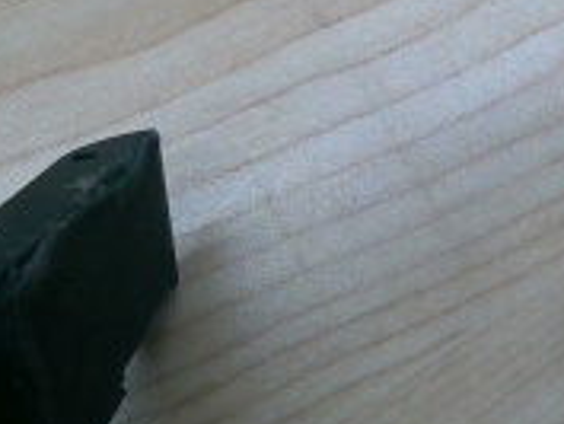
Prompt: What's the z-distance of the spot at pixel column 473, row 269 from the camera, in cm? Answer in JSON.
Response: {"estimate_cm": 9.8}

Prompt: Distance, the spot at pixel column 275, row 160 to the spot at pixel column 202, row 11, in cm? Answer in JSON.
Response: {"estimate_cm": 3.2}

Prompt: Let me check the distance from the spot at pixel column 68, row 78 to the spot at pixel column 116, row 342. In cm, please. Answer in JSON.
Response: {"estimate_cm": 5.6}

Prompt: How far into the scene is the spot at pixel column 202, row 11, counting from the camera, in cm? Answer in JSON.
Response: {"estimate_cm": 12.2}

